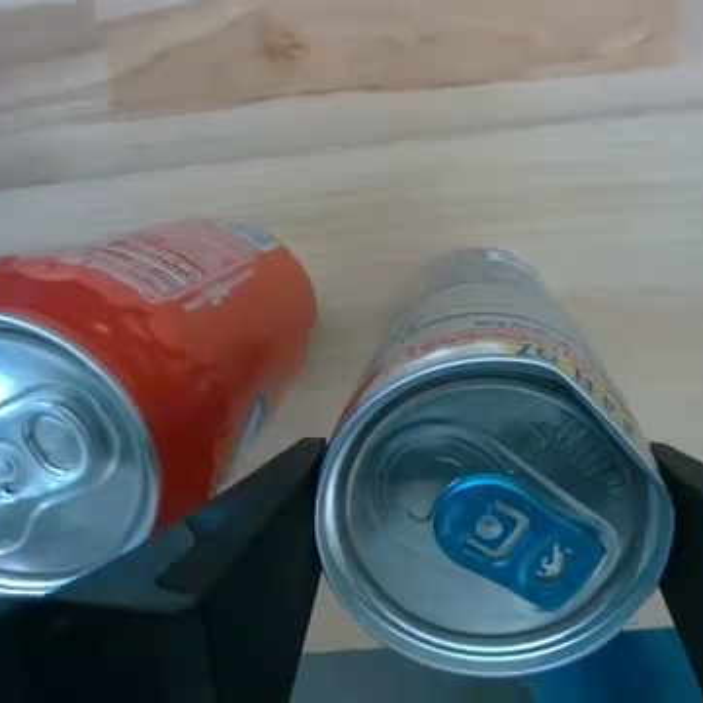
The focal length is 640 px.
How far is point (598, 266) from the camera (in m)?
0.21
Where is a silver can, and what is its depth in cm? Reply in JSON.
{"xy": [495, 504], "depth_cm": 9.2}
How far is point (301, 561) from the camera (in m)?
0.09
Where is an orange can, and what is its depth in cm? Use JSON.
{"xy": [49, 413], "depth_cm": 10.1}
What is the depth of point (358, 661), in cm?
27.4
